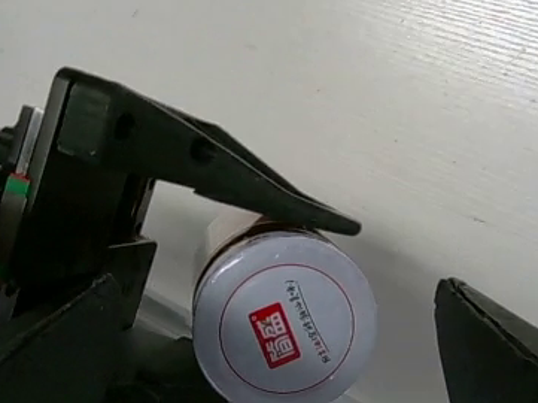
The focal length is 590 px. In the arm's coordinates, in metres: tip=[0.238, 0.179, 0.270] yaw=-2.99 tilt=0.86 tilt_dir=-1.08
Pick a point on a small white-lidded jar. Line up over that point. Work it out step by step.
Small white-lidded jar: at (283, 305)
Where the gripper would land: (330, 264)
Gap right in the picture ≈ -0.014 m
Gap up in the picture ≈ -0.013 m
Picture right, in the arm's axes = (cos(yaw), sin(yaw)) = (cos(-2.99), sin(-2.99)) = (-0.989, -0.151)
Picture up, in the arm's axes = (-sin(yaw), cos(yaw)) = (0.151, -0.989)
Move = gap right × picture right + gap up × picture up = -0.014 × (-0.989, -0.151) + (-0.013) × (0.151, -0.989) = (0.012, 0.015) m
New position = tip + move = (0.238, 0.179) + (0.012, 0.015) = (0.250, 0.194) m
Distance to move = √(0.012² + 0.015²) = 0.019 m
Lined up before moving (within 0.02 m)? 0.019 < 0.02, so yes
